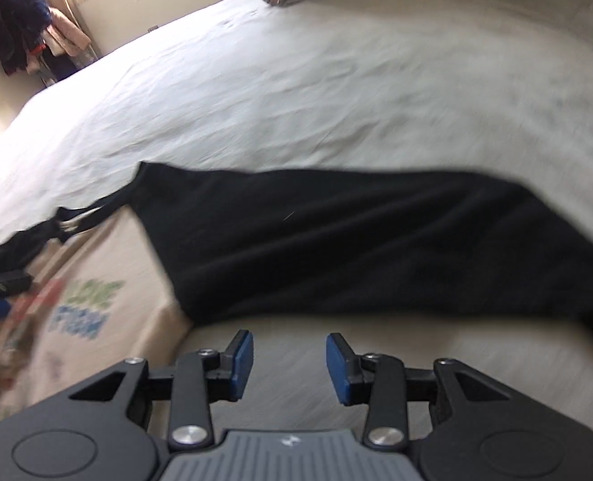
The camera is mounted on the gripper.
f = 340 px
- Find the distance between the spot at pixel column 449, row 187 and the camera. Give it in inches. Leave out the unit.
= 8.8
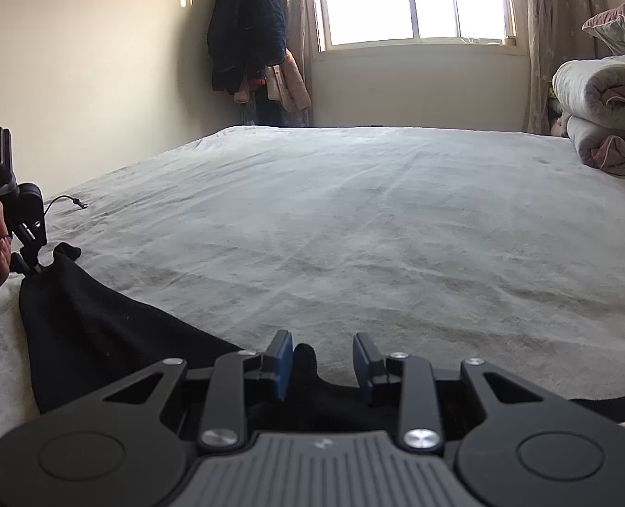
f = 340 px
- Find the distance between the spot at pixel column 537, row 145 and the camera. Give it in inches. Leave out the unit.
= 32.5
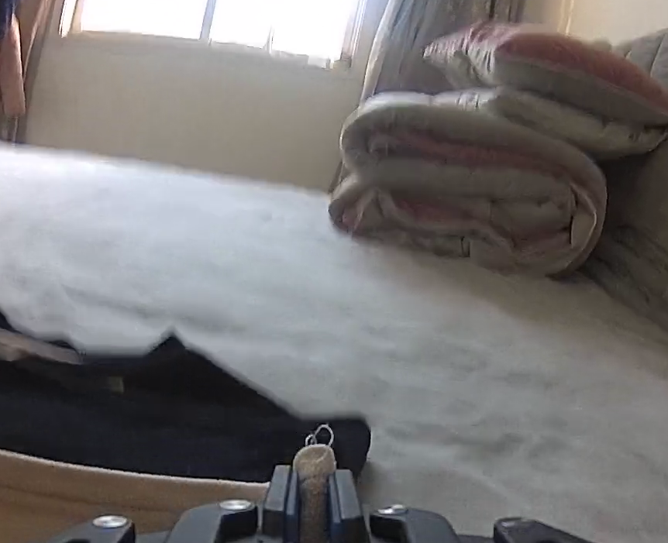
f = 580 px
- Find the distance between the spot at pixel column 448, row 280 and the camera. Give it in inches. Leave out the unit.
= 31.9
